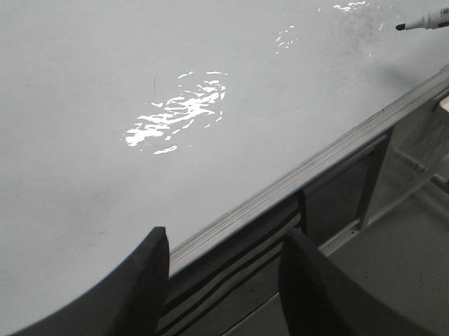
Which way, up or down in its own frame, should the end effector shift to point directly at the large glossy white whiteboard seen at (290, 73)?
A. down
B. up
B. up
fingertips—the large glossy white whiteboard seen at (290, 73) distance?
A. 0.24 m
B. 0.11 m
A. 0.24 m
